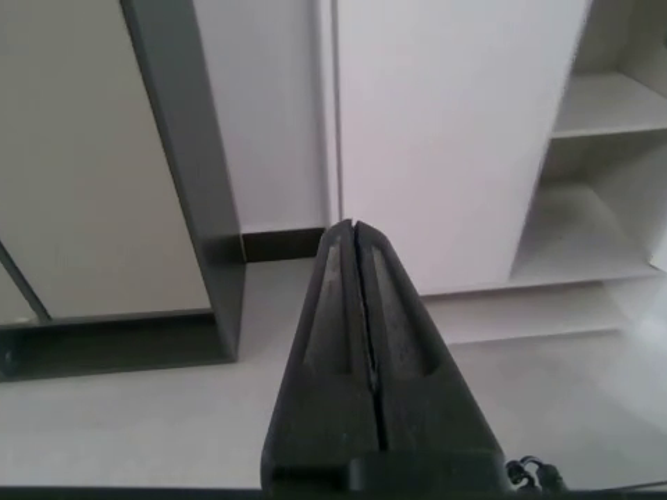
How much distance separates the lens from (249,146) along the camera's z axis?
0.794 metres

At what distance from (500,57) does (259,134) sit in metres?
0.429

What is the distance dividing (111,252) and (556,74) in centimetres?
56.7

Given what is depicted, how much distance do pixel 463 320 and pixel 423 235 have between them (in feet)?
0.779

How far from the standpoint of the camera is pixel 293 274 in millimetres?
914

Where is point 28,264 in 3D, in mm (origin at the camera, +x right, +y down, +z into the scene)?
(-400, 19, 577)

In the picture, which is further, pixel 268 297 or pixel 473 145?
pixel 268 297

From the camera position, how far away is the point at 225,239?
0.756 metres

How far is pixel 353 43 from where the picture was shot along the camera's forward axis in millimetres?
454

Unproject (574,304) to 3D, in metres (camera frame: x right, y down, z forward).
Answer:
(0.418, 0.096, 0.799)

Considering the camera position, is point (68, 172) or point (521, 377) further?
point (521, 377)

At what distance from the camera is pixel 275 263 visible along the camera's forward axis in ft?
3.079

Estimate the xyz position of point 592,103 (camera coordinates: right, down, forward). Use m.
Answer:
(0.366, -0.207, 0.654)

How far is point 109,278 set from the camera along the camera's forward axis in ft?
1.996

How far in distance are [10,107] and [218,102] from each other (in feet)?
1.125

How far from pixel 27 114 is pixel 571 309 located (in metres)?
0.834

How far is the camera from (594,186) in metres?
0.829

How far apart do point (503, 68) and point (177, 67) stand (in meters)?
0.369

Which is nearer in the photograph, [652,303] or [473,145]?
[473,145]

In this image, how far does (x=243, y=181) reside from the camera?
84.0 cm

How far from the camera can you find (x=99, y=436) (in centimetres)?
66.5
